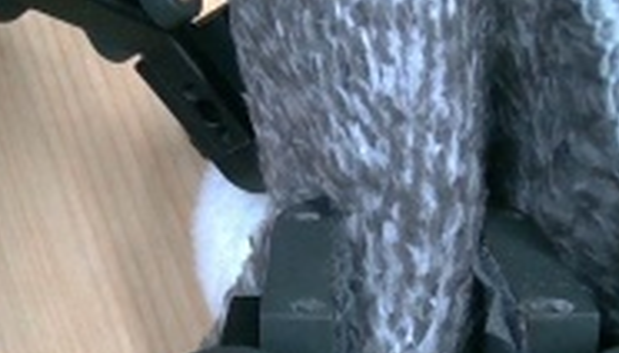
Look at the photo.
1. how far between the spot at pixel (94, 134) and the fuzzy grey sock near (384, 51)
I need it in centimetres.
15.9 cm
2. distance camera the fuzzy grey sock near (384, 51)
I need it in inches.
3.6 in
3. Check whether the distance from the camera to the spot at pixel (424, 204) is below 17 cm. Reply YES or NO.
YES
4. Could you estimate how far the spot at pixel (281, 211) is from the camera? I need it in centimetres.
10.0 cm
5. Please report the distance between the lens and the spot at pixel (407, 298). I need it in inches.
3.3 in
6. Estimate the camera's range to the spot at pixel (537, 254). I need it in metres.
0.085 m
